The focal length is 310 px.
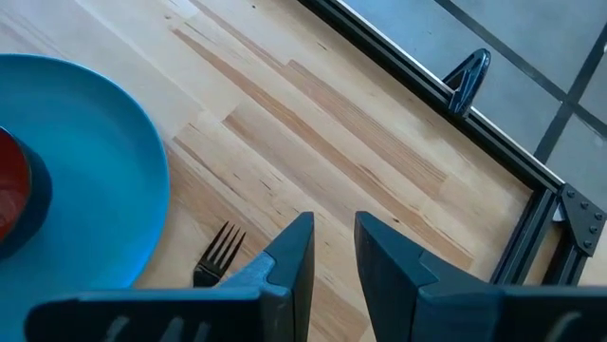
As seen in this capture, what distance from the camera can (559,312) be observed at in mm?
35

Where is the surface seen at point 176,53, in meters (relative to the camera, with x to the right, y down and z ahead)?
(-0.148, -0.133, 0.345)

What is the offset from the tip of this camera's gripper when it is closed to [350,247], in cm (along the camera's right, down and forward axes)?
(3.4, 6.0, 21.4)

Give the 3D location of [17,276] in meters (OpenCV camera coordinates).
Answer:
(-0.245, 0.088, 0.258)

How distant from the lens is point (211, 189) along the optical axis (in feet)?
1.020

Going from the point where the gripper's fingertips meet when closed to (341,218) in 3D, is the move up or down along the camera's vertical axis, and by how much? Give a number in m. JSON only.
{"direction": "down", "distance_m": 0.031}

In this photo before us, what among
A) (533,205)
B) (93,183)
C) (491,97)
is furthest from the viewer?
(491,97)

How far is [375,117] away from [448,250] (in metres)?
0.173

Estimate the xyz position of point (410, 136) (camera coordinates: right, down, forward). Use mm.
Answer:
(123, -43, 373)

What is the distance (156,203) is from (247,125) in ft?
0.394

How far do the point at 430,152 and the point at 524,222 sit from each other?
13.8cm

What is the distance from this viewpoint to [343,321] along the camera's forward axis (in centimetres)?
30.2

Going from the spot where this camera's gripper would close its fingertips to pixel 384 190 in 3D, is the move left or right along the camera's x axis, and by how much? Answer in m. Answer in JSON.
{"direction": "right", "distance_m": 0.075}

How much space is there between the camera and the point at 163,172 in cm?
29.4

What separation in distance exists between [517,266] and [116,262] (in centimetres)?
41.1

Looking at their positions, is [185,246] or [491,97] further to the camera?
[491,97]

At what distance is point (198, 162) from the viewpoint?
0.316m

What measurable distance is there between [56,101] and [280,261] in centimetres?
35.1

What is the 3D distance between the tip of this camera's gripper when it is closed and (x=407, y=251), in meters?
0.037

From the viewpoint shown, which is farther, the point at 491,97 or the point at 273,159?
the point at 491,97

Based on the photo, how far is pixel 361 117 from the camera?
367mm

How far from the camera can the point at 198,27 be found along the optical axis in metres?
0.360

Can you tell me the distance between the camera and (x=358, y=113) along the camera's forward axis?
368 millimetres

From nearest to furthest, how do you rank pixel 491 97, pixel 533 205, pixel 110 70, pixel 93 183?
pixel 93 183 → pixel 110 70 → pixel 533 205 → pixel 491 97

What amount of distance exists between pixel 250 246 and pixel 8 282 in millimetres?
201

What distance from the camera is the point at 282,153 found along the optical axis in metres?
0.336
